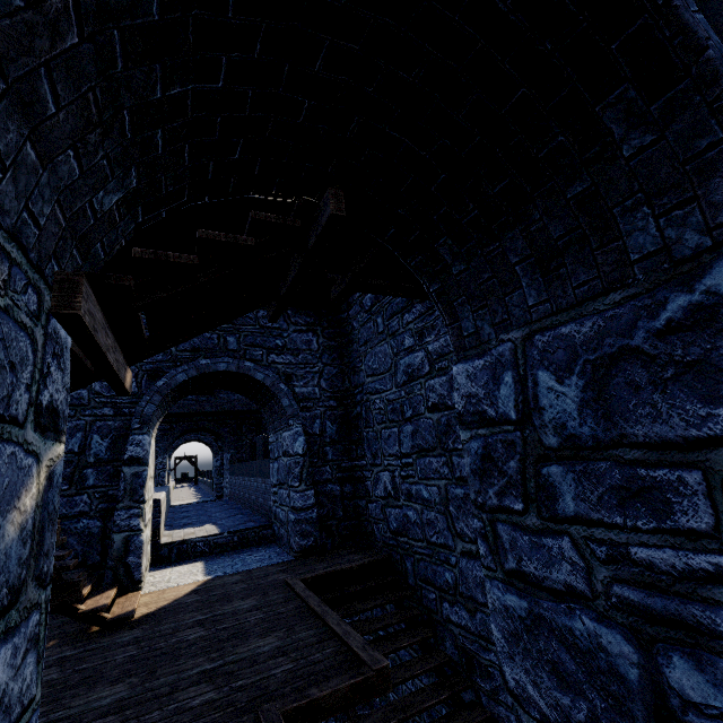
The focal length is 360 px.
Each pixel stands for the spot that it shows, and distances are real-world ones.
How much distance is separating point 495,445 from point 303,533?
243 inches

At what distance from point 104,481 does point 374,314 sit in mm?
6186

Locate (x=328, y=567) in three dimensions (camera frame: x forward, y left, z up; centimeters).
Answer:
(680, 63, -388)

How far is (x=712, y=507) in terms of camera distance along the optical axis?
1687mm

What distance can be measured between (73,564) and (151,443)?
365 cm

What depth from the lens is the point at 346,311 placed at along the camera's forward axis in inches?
374

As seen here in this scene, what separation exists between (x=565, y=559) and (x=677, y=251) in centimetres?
192

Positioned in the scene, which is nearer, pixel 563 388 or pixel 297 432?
pixel 563 388

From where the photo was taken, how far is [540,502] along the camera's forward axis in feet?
8.16

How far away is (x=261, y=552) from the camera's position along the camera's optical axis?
8.53 meters

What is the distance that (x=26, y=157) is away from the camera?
1.28 metres

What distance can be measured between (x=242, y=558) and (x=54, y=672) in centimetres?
433

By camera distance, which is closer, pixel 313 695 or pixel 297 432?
pixel 313 695

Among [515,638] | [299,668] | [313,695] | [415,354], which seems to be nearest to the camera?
[515,638]

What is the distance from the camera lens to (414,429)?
6648 millimetres

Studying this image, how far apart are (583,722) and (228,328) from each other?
8.23 meters

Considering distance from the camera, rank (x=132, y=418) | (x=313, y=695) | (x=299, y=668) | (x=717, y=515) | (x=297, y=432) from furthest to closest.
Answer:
(x=297, y=432) → (x=132, y=418) → (x=299, y=668) → (x=313, y=695) → (x=717, y=515)

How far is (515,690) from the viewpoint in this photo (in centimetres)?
264

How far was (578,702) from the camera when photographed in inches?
87.6

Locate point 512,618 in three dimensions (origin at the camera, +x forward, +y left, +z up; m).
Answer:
(2.68, -1.12, -1.90)

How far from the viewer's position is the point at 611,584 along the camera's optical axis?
2070mm

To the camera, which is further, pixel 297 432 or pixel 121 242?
pixel 297 432

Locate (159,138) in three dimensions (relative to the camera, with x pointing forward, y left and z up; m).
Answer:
(1.90, 1.06, 1.17)
